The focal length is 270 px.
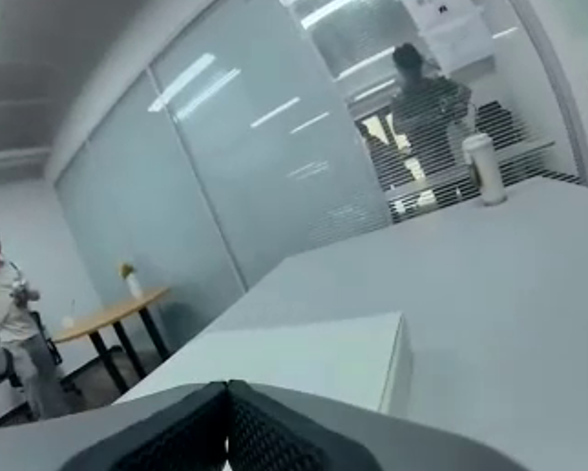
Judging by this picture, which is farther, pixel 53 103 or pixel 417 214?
pixel 53 103

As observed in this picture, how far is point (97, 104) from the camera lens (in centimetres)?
202.0

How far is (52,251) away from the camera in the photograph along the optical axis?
7.902ft

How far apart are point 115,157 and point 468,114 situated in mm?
2541

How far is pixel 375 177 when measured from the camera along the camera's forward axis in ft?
4.838

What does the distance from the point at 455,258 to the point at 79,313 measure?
3499 millimetres

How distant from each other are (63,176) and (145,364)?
233.9 centimetres

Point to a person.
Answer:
[2, 307]

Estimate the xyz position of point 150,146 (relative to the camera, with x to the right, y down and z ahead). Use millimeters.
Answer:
(-1085, -708, 1906)

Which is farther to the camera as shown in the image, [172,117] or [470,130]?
[172,117]

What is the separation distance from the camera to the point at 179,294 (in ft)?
7.255

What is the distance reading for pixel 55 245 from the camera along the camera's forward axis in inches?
96.78

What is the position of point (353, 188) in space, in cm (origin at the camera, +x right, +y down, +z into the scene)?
(32.5, -25.1, 153.0)

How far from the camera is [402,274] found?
0.578 metres

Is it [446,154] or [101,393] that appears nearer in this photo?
[446,154]

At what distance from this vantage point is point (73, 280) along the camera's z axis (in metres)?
2.549

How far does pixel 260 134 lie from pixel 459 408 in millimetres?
1629

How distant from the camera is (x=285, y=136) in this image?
1573mm
